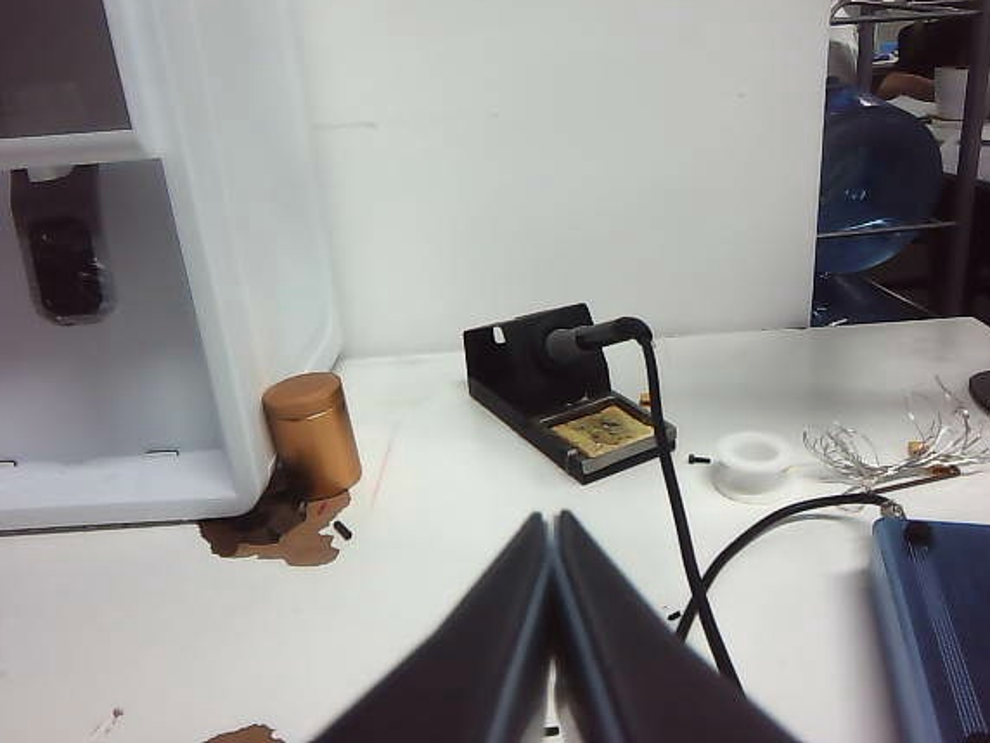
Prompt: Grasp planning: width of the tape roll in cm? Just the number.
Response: 4.2

